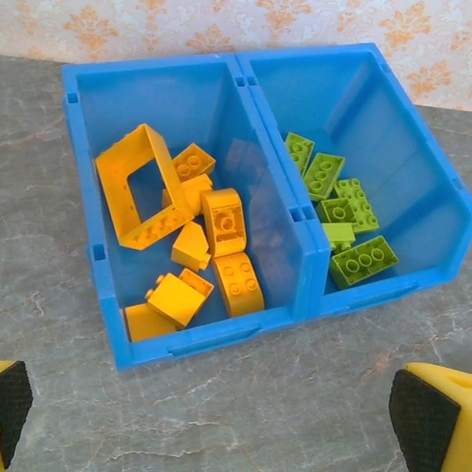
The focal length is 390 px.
Input: If the orange lego at (x=222, y=208) and the green lego at (x=355, y=265) were packed into a tray keeping their left-to-right order from the photo, which end would the orange lego at (x=222, y=208) go in, right or left?
[1] left
[2] right
Output: 1
Input: Which direction, left or right as seen in the image, should the orange lego at (x=222, y=208) be nudged to get it closer to the green brick at (x=346, y=189)?
[1] right
[2] left
Output: 1
Input: Would the right arm have the shorter reach to the green brick at (x=346, y=189), if arms stood at the photo's left and right edges?
[1] no
[2] yes
Output: 2
